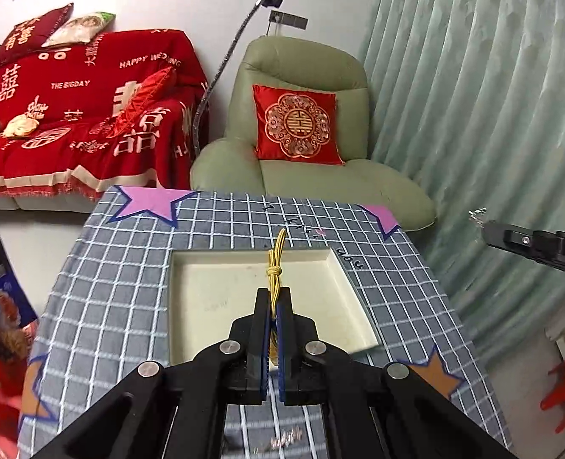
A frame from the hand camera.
Input: what is distance of the spot at pixel (x=403, y=73) to the camera
Round it. Spell it out.
Output: one hundred twelve centimetres
Input: what is distance of the spot at pixel (x=390, y=110) to the camera
Round it. Spell it out.
Output: one hundred twenty-seven centimetres
Input: what is distance of the spot at pixel (x=91, y=294) to the camera
Round it. Spell it out.
Output: thirty-two centimetres
Input: what is distance of the spot at pixel (x=451, y=265) to the camera
Round it. Spell it out.
Output: ninety-one centimetres
